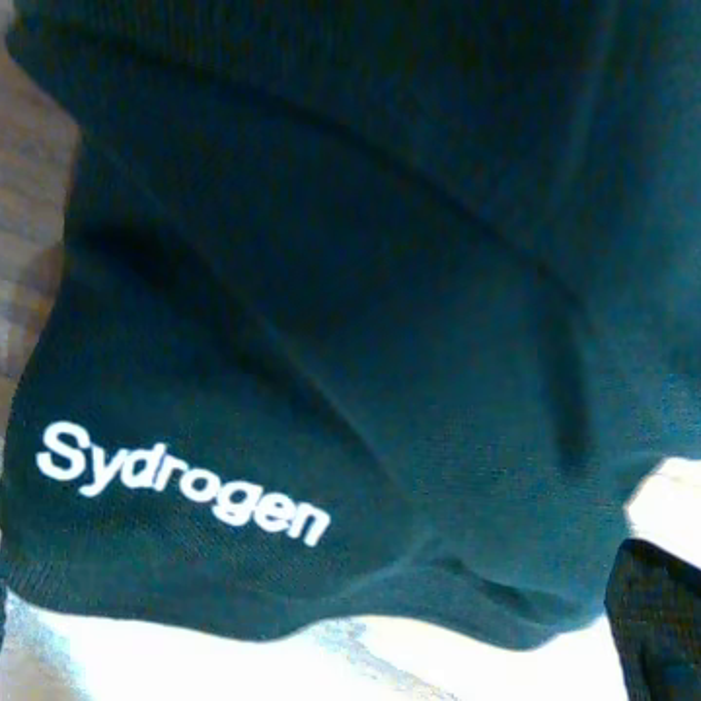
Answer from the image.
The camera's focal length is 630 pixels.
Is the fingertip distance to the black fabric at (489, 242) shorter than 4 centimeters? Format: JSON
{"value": false}
